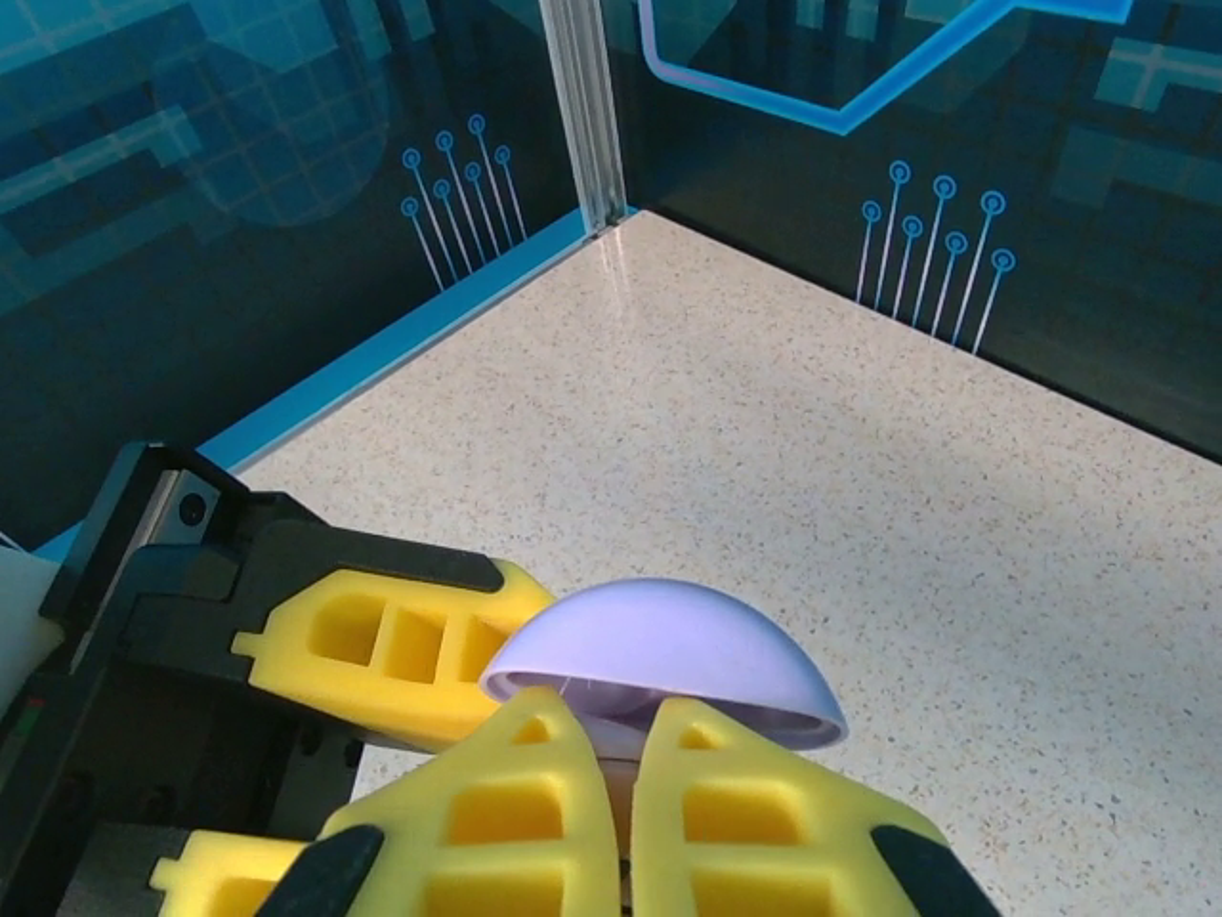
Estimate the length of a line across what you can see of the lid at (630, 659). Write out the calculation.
Physical size ≈ 4.0 cm
Opposite edges: (498, 653), (819, 668)
Size in the image = √((819 - 498)² + (668 - 653)²) = 321 px
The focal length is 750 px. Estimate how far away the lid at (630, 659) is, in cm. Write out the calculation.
Depth = focal length · physical size / size in the image = 750 · 4.0 / 321 = 9.3 cm
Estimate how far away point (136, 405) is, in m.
0.616
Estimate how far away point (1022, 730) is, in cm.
40.9
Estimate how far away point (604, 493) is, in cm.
55.7
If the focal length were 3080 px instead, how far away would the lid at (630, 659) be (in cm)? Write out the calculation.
Depth = focal length · physical size / size in the image = 3080 · 4.0 / 321 = 38.4 cm
